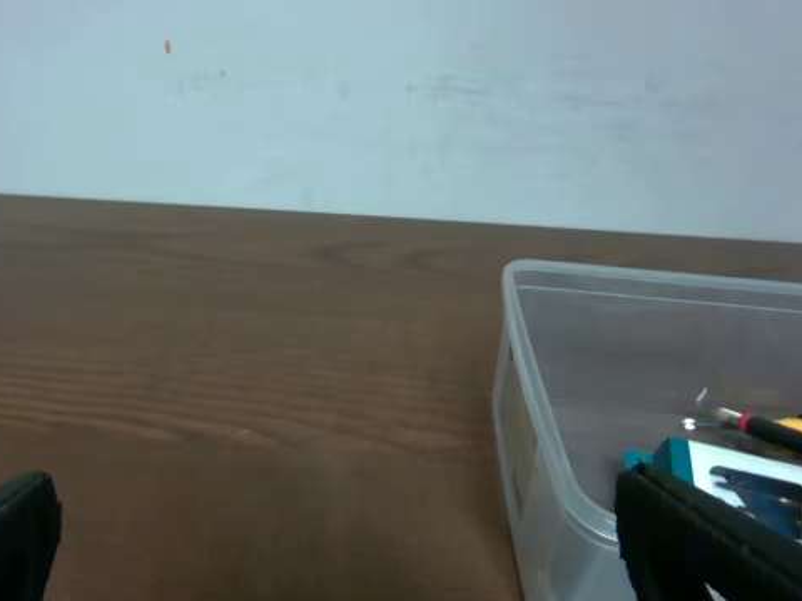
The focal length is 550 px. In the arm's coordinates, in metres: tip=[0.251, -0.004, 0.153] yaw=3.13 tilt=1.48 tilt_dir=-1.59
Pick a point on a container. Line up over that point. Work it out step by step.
Container: at (627, 339)
Spot straight below the gripper: below the image
Offset right in the image ≈ 0.185 m
Offset up in the image ≈ 0.223 m
Image right, in the arm's axes = (cos(yaw), sin(yaw)) = (cos(3.13), sin(3.13)) = (-1.000, 0.012)
Image up, in the arm's axes = (-sin(yaw), cos(yaw)) = (-0.012, -1.000)
Move = offset right * image right + offset up * image up = 0.185 * (-1.000, 0.012) + 0.223 * (-0.012, -1.000) = (-0.188, -0.221) m
Target = tip + move = (0.251, -0.004) + (-0.188, -0.221) = (0.063, -0.225) m
Length of the move = sqrt((-0.188)^2 + (-0.221)^2) = 0.290 m
Lined up already (within 0.02 m)? 0.290 >= 0.02, so no
